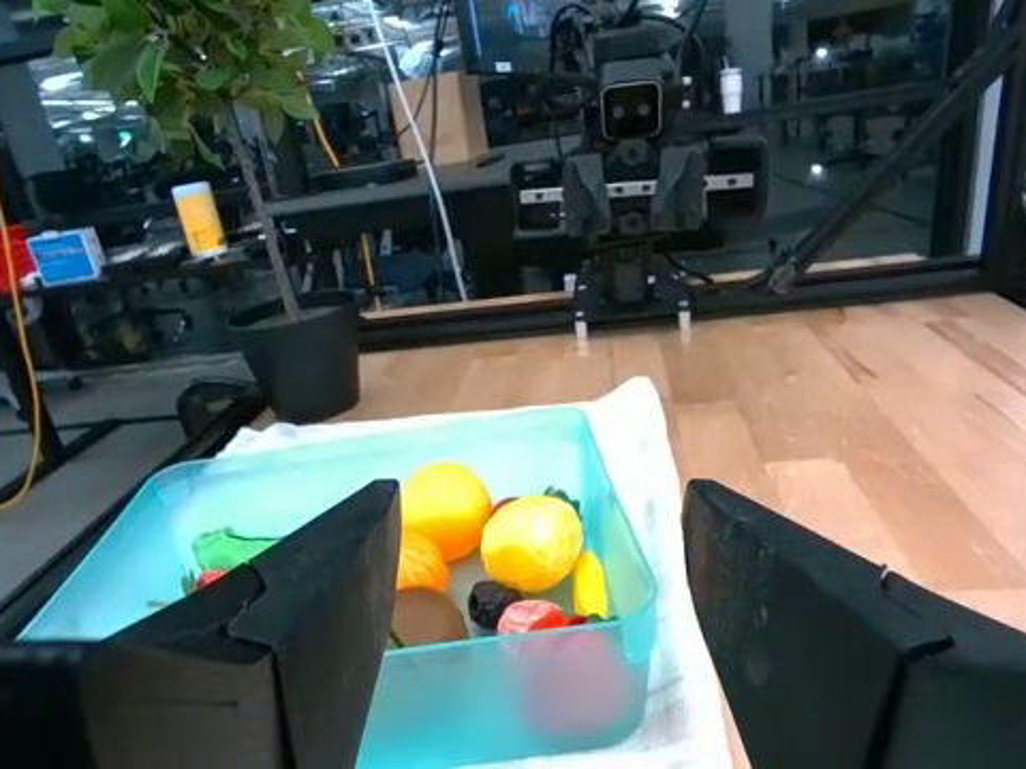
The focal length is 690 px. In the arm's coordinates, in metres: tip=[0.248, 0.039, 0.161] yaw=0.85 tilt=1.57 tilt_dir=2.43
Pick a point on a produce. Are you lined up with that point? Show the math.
Produce: pixel (488, 537)
Going straight down, the gripper lands: below the picture
Offset right in the picture ≈ -0.028 m
Offset up in the picture ≈ 0.195 m
Picture right, in the arm's axes = (cos(yaw), sin(yaw)) = (cos(0.85), sin(0.85)) = (0.660, 0.751)
Picture up, in the arm's axes = (-sin(yaw), cos(yaw)) = (-0.751, 0.660)
Move = offset right * picture right + offset up * picture up = -0.028 * (0.660, 0.751) + 0.195 * (-0.751, 0.660) = (-0.165, 0.108) m
Goal = tip + move = (0.248, 0.039) + (-0.165, 0.108) = (0.083, 0.147) m
Distance to move = sqrt((-0.165)^2 + 0.108^2) = 0.197 m
Lined up (within 0.02 m)? 0.197 >= 0.02, so no
